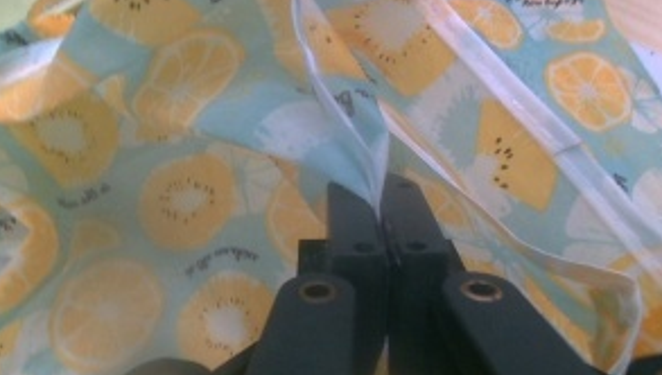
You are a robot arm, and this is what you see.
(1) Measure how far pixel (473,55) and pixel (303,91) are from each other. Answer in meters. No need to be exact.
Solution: 0.12 meters
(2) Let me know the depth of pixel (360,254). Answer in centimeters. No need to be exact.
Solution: 8 centimeters
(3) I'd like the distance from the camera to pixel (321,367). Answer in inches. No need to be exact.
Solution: 2 inches
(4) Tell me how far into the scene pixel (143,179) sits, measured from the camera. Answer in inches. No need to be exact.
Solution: 7 inches
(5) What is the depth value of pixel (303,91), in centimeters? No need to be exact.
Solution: 14 centimeters
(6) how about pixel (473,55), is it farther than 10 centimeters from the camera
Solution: Yes
